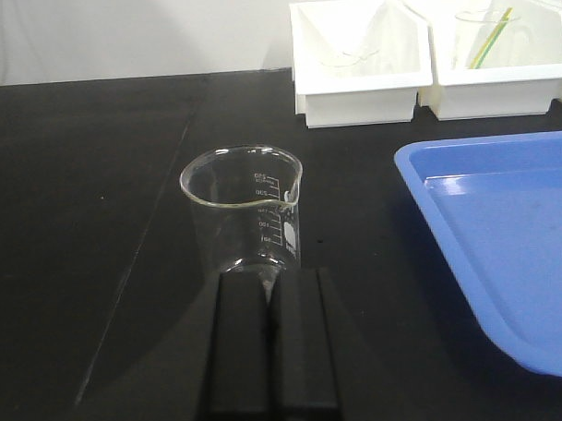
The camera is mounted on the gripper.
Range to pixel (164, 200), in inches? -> 17.5 inches
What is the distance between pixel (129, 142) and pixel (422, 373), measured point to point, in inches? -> 17.2 inches
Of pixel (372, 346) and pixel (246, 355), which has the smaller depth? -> pixel (246, 355)
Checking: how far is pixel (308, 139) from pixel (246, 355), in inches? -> 18.4 inches
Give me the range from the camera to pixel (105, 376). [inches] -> 11.1 inches
